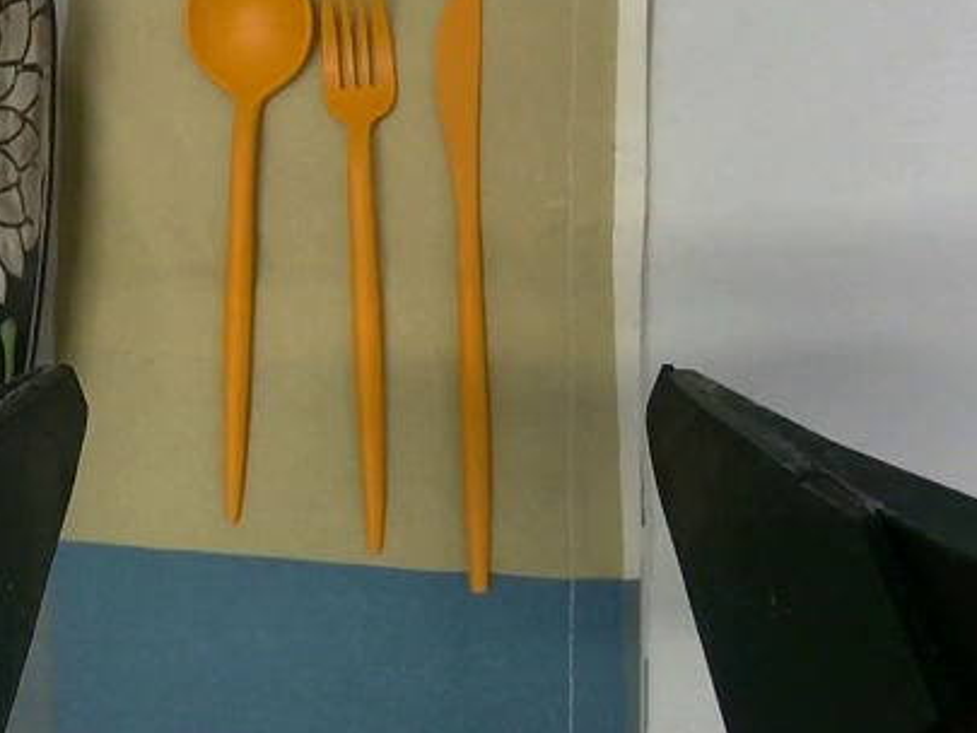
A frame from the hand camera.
What is the projected distance from the fingertips to the placemat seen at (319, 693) along the approach direction? Use cm.
0.6 centimetres
What is the projected distance from the fingertips to the orange fork along the approach direction? Use cm.
11.2 centimetres
The placemat, left or right of the fingertips, and how much? Use cm.
Left: 1.2 centimetres
